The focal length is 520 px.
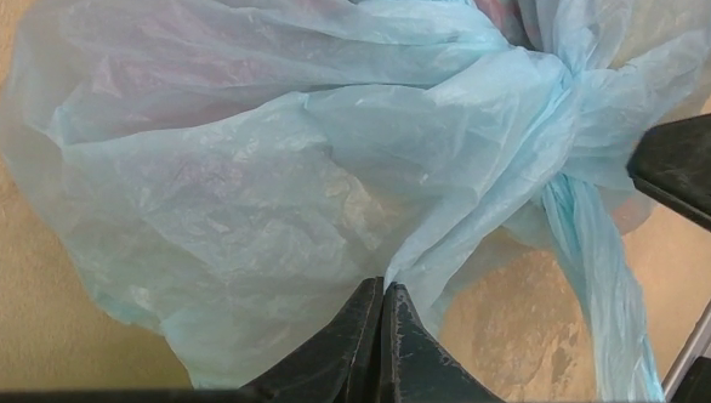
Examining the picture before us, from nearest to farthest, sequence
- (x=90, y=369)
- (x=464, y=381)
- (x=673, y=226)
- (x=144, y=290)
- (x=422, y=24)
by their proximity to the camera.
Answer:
(x=464, y=381) < (x=422, y=24) < (x=144, y=290) < (x=90, y=369) < (x=673, y=226)

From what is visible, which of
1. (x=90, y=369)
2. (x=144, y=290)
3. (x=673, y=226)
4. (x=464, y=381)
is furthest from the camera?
(x=673, y=226)

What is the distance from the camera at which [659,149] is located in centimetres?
11.6

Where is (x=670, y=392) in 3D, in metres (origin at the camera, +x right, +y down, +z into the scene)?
(0.233, 0.142, 0.360)

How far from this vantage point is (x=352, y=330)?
0.333 feet

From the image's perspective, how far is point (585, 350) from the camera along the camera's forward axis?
0.325 metres

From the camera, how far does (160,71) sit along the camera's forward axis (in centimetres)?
14.4

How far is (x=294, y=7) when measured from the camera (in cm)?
13.7

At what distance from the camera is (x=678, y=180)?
11.3 cm

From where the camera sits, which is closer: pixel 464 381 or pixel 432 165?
pixel 464 381

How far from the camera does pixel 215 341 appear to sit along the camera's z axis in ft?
0.518

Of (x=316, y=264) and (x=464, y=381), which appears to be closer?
(x=464, y=381)

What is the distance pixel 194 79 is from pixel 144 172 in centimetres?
2.8

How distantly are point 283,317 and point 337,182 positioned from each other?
0.138 ft

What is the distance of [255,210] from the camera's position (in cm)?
14.6

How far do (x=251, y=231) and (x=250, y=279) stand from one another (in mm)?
14

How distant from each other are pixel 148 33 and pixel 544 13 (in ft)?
0.371

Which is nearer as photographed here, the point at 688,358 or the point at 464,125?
the point at 464,125

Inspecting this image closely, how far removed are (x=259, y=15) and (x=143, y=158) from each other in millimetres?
48

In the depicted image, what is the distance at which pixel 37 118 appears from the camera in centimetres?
14.8

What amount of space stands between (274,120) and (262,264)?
0.039 m

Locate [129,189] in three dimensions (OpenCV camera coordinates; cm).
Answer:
(-5.9, -0.3, 14.4)

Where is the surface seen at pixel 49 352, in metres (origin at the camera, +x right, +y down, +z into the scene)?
(-0.113, 0.056, 0.204)
